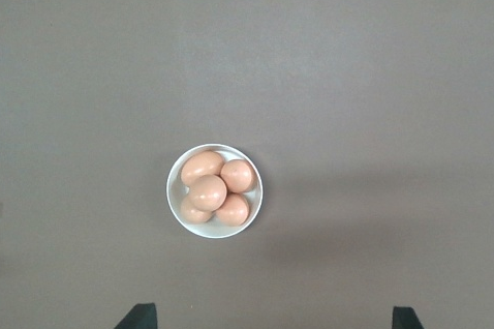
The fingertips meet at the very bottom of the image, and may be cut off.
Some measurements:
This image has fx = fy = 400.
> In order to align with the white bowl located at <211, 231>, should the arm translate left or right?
Left
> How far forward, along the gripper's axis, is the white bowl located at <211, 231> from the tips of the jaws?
0.340 m
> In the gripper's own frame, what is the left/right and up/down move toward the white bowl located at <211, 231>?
Left: 0.105 m, down: 0.057 m
